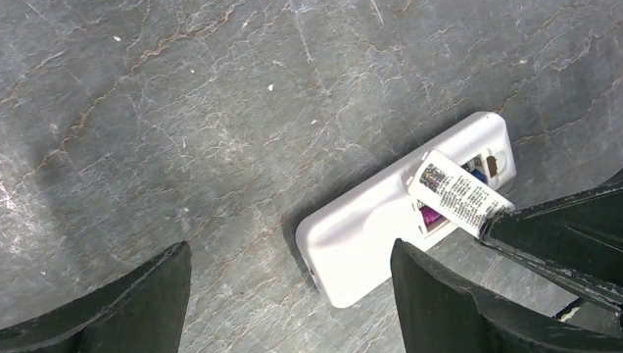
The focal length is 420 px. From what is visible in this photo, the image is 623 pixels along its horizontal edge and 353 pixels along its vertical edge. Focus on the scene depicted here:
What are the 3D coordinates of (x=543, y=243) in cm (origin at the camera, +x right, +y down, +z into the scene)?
(11.0, 3.2, 20.3)

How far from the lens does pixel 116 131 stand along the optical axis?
0.16 metres

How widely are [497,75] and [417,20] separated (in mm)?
65

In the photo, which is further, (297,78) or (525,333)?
(297,78)

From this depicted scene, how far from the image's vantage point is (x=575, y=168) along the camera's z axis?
296 millimetres

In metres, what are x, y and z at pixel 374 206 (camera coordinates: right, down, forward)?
(0.029, 0.014, 0.197)

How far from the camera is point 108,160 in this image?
6.28 inches

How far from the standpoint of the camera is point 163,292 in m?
0.11

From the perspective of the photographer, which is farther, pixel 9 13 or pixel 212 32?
pixel 212 32

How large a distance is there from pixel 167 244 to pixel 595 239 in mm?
195

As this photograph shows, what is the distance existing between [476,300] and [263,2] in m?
0.14

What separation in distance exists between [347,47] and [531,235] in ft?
0.41

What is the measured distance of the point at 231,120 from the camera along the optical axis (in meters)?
0.18

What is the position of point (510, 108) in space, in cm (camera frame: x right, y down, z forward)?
(11.8, -4.0, 25.7)

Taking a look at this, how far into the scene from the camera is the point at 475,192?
0.21m

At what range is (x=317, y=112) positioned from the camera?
198 millimetres

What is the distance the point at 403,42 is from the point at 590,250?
5.24 inches

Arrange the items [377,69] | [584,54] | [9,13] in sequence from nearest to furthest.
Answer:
1. [9,13]
2. [377,69]
3. [584,54]

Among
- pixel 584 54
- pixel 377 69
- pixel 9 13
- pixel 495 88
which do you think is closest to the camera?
pixel 9 13

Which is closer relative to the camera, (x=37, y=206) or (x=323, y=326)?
(x=37, y=206)

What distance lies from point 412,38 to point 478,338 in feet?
0.56

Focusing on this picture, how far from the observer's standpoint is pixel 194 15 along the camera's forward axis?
0.547ft

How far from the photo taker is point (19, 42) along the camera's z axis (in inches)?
5.57
